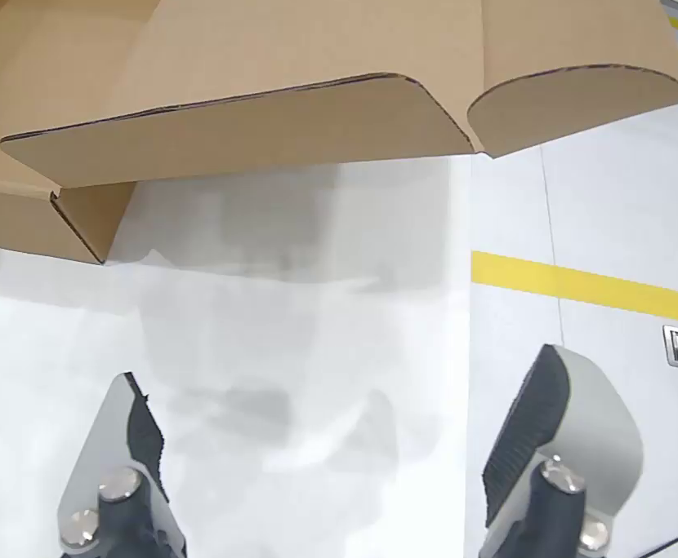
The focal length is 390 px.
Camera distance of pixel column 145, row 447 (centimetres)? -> 9.4 centimetres
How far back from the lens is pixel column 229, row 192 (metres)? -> 0.291 metres
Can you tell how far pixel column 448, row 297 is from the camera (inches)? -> 10.7 inches
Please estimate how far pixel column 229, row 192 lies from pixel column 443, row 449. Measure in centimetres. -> 22.7 centimetres
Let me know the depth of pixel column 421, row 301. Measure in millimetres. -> 268 millimetres
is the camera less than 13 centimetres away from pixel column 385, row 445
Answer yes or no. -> no
